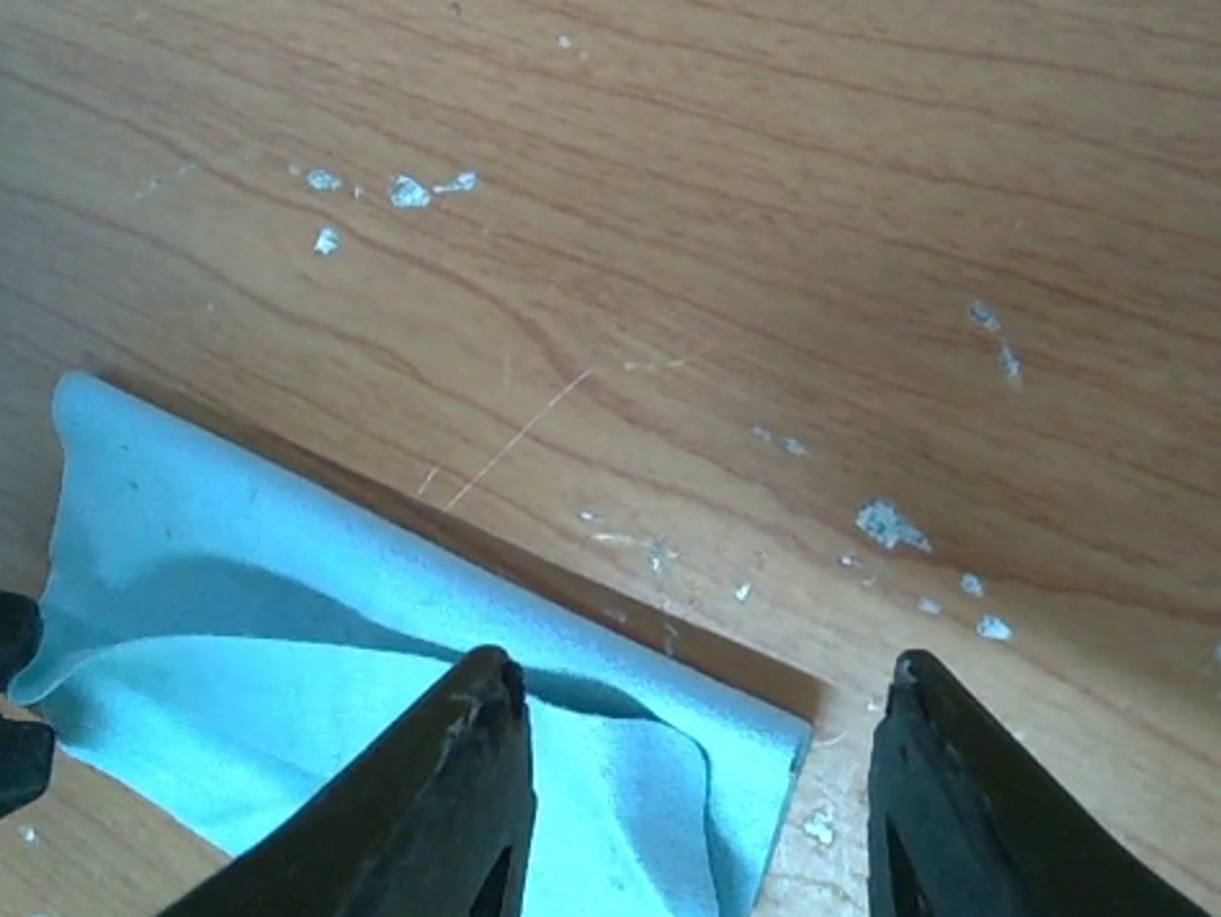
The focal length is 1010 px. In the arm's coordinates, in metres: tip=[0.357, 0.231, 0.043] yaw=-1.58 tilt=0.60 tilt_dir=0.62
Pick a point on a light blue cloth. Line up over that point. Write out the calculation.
Light blue cloth: at (243, 622)
Going straight down, the gripper lands at: (803, 602)
Error right in the image ≈ -0.092 m
Error up in the image ≈ -0.012 m
Image right, in the arm's axes = (cos(yaw), sin(yaw)) = (cos(-1.58), sin(-1.58)) = (-0.009, -1.000)
Image up, in the arm's axes = (-sin(yaw), cos(yaw)) = (1.000, -0.009)
Move = error right × image right + error up × image up = -0.092 × (-0.009, -1.000) + (-0.012) × (1.000, -0.009) = (-0.011, 0.092) m
Goal = tip + move = (0.357, 0.231) + (-0.011, 0.092) = (0.346, 0.323) m
Distance to move = √((-0.011)² + 0.092²) = 0.093 m
Lined up before the move (within 0.02 m)? 0.093 ≥ 0.02, so no
